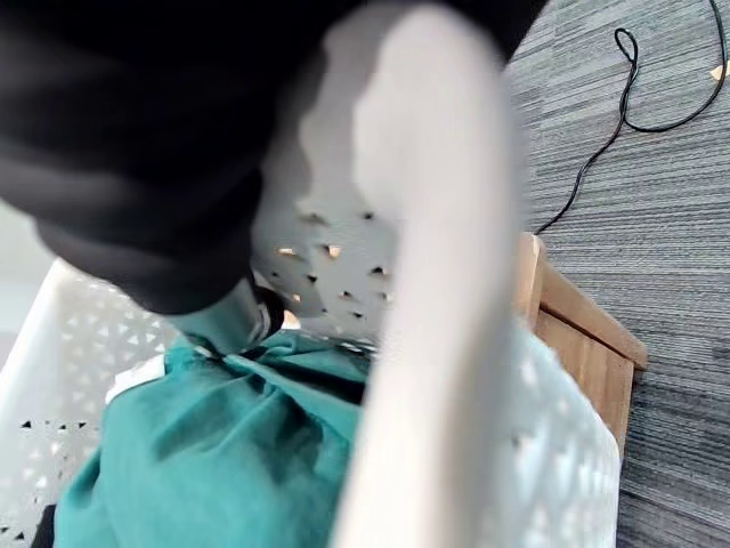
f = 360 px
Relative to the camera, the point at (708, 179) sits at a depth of 51.9 cm.
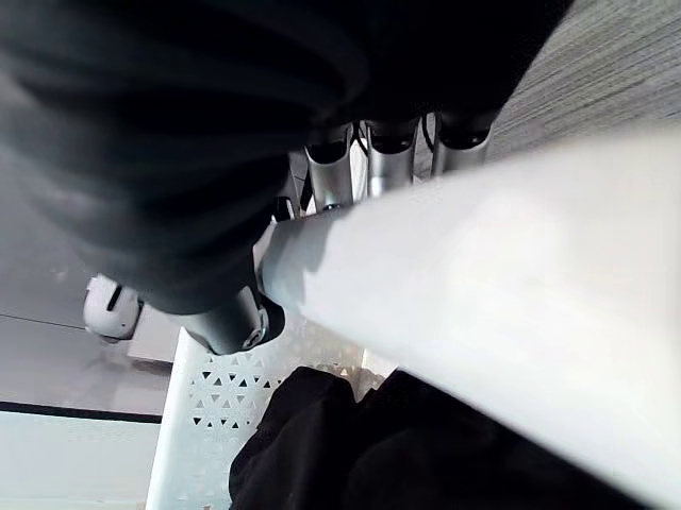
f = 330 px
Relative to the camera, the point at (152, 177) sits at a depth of 5.4 cm.
